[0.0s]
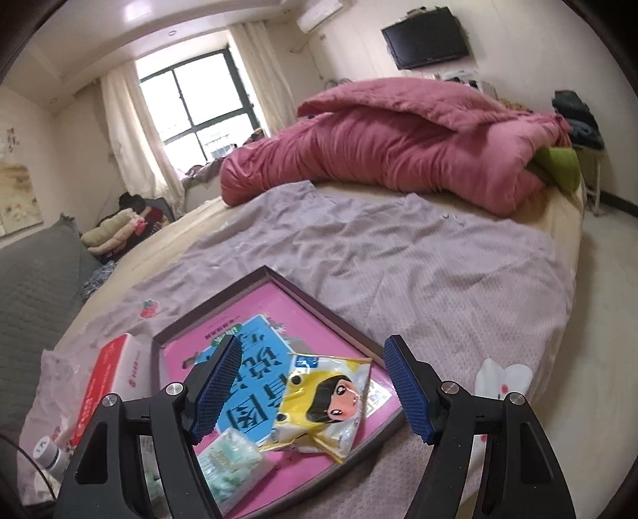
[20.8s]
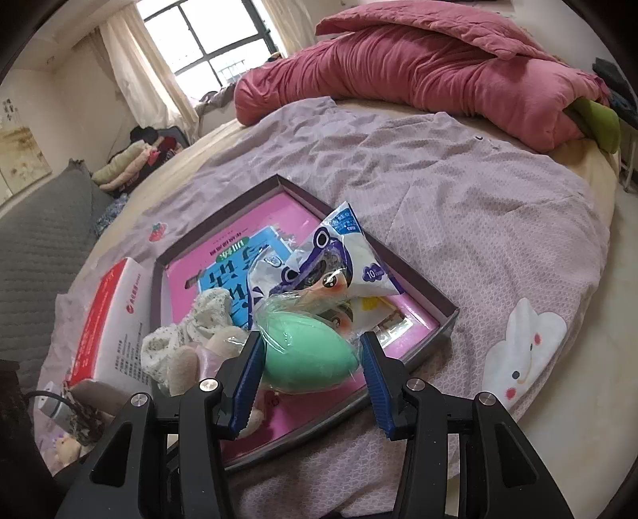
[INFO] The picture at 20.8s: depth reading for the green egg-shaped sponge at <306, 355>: 105 millimeters
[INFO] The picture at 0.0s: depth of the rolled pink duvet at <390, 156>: 494 millimeters
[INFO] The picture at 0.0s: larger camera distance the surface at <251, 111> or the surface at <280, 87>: The surface at <251, 111>
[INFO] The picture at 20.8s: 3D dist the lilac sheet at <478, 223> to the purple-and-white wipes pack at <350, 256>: 136 millimeters
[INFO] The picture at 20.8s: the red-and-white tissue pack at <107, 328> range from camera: 173 millimeters
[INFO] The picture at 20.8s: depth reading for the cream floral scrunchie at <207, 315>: 160 millimeters
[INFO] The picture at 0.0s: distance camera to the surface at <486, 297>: 212 millimeters
